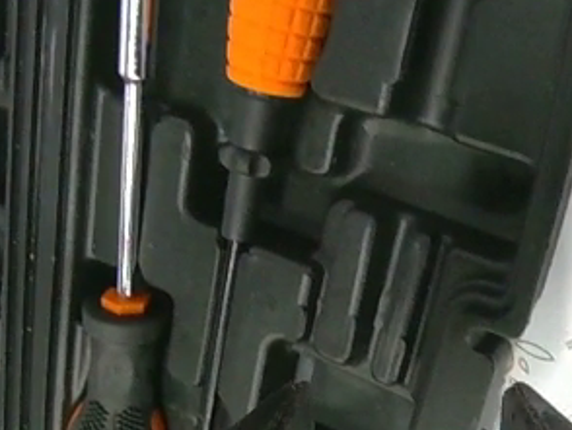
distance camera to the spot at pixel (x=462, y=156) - 0.189 m.
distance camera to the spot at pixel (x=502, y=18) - 0.169 m.
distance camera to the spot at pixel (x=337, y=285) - 0.200 m.
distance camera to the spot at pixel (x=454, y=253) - 0.182 m.
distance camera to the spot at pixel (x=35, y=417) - 0.268 m.
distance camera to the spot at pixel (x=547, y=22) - 0.164 m.
